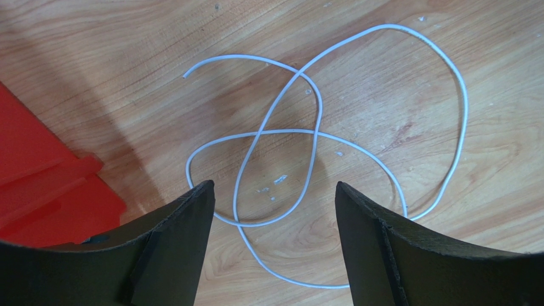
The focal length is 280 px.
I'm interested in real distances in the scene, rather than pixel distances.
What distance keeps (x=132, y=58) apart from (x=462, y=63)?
0.180m

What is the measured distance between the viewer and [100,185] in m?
0.161

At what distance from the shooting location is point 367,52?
148 mm

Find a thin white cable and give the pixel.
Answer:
[287, 131]

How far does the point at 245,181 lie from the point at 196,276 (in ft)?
0.208

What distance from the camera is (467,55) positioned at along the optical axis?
148 mm

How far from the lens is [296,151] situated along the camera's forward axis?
16.3cm

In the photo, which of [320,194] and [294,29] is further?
[320,194]

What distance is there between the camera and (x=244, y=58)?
0.150 metres

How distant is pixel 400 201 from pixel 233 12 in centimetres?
14.3

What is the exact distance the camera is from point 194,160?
0.165m

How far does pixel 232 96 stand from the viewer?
0.508 feet

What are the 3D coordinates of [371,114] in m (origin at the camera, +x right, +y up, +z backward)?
(0.054, 0.024, -0.156)

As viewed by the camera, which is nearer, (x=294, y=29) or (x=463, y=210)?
(x=294, y=29)

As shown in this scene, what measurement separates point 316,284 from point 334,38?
0.511ft

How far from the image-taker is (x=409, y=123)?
0.158m

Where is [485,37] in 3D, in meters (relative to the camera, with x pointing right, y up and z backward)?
(0.111, 0.063, -0.145)
